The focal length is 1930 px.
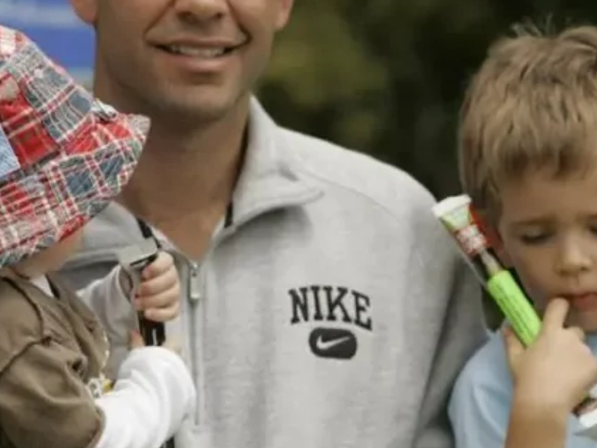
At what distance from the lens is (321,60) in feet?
43.6

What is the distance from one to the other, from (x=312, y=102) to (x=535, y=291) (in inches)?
400

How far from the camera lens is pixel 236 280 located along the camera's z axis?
10.2 ft

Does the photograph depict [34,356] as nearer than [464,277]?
Yes

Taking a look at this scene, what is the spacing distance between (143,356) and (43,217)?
258 millimetres

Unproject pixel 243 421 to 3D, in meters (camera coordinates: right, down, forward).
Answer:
(-0.09, 0.31, 3.07)

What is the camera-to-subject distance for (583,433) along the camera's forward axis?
3002 millimetres

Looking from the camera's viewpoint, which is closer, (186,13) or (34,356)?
(34,356)

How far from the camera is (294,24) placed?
13.5 m

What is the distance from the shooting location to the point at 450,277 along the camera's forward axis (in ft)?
10.6

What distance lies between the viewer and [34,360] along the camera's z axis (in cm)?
258

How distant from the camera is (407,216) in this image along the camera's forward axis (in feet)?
10.7

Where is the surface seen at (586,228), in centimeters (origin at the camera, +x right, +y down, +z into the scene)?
(45, 1, 298)

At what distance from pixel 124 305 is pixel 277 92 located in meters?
10.5

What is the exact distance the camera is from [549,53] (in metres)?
3.16

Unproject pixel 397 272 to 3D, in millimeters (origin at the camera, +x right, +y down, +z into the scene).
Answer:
(164, 81, 3202)

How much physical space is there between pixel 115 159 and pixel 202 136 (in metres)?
0.43

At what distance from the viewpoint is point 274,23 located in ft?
10.6

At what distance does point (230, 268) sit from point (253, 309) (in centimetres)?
8

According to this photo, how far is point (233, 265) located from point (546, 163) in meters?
0.54
